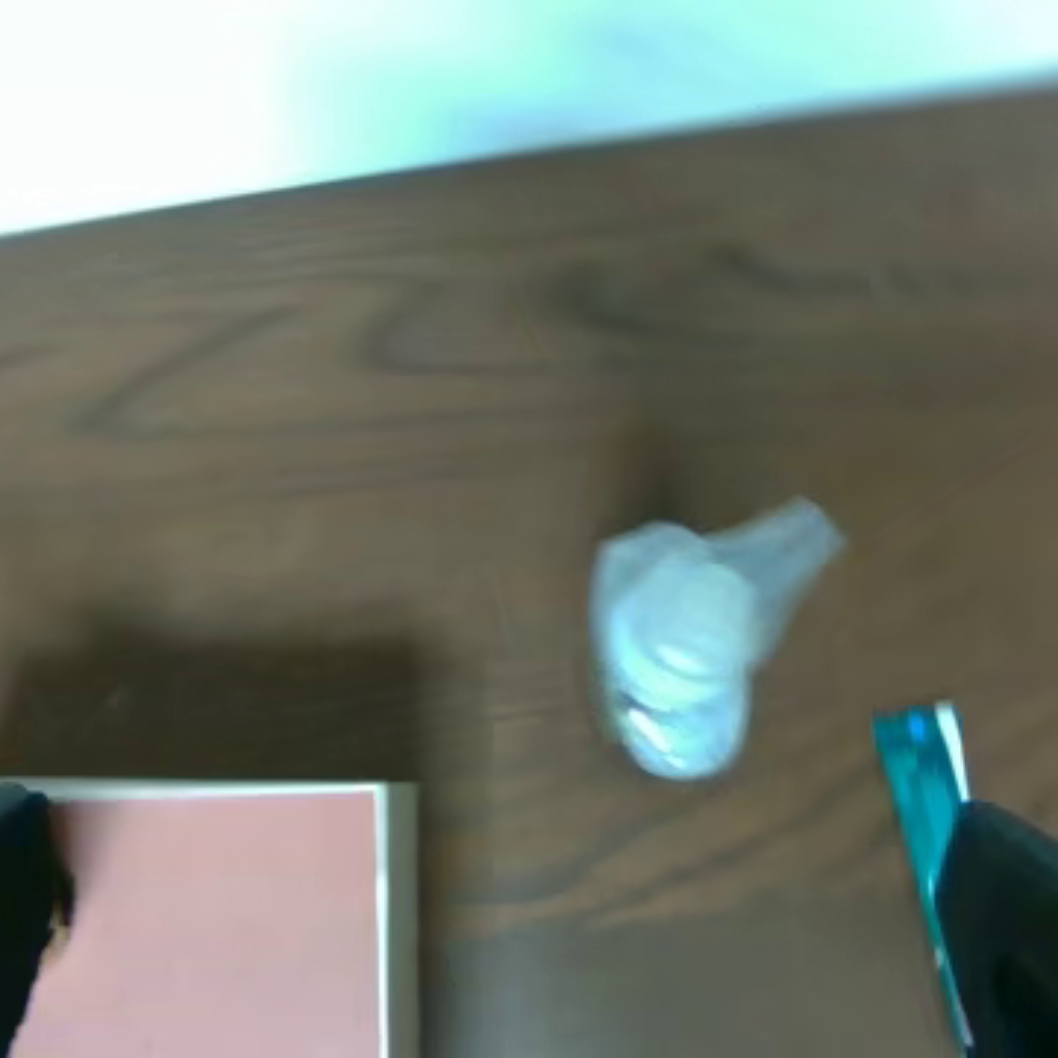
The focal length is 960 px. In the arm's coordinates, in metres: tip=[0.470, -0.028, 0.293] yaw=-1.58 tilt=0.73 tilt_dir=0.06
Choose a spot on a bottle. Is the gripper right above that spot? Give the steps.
Bottle: pixel (692, 592)
Spot straight below the gripper: (528, 834)
Error right in the image ≈ 0.049 m
Error up in the image ≈ 0.069 m
Image right, in the arm's axes = (cos(yaw), sin(yaw)) = (cos(-1.58), sin(-1.58)) = (-0.009, -1.000)
Image up, in the arm's axes = (-sin(yaw), cos(yaw)) = (1.000, -0.009)
Move = error right · image right + error up · image up = 0.049 · (-0.009, -1.000) + 0.069 · (1.000, -0.009) = (0.069, -0.050) m
Target = tip + move = (0.470, -0.028) + (0.069, -0.050) = (0.539, -0.078) m
Distance to move = √(0.069² + (-0.050)²) = 0.085 m
Lined up (within 0.02 m)? 0.085 ≥ 0.02, so no
